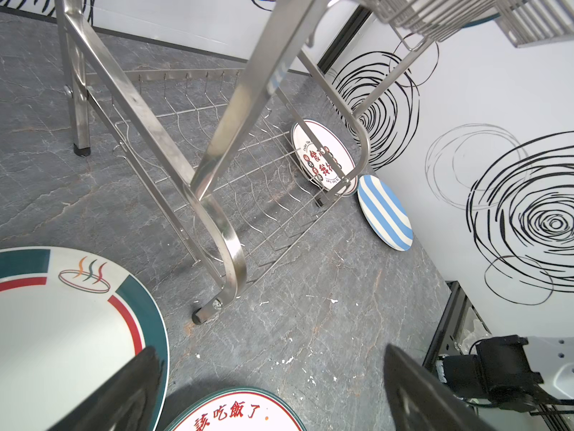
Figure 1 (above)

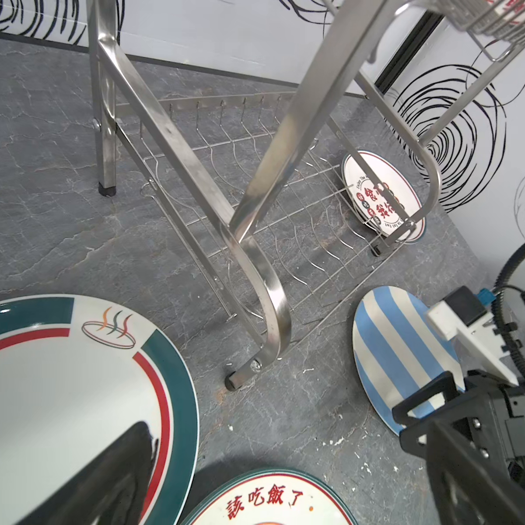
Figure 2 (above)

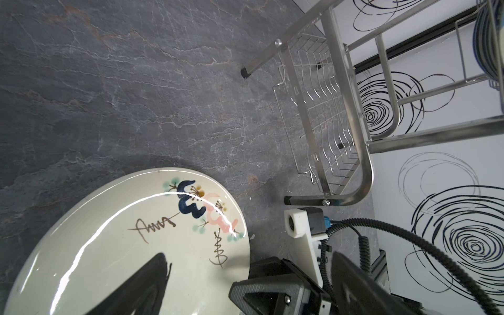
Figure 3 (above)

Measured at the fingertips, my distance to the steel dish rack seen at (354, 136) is 18.9 cm.
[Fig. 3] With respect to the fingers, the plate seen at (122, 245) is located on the left.
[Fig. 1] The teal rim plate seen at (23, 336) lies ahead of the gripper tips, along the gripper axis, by 7.4 cm.
